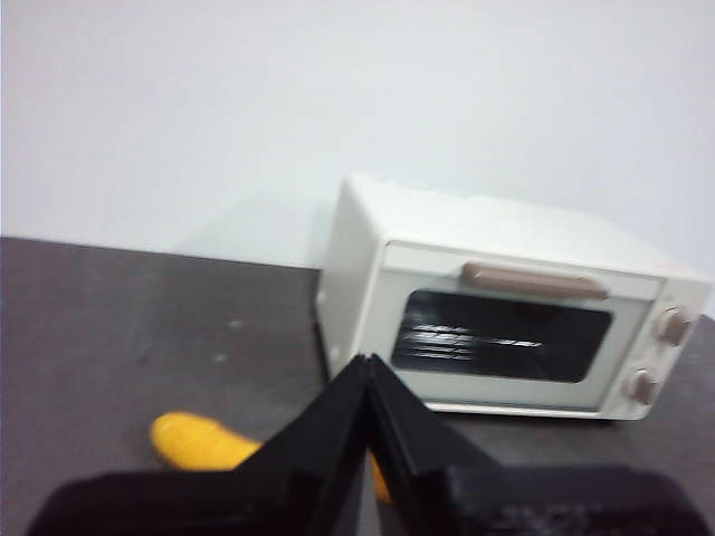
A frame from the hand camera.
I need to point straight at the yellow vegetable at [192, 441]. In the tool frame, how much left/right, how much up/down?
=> The gripper should go 0.136 m left and 0.194 m down.
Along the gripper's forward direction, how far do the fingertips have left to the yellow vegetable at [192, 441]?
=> It's 0.220 m.
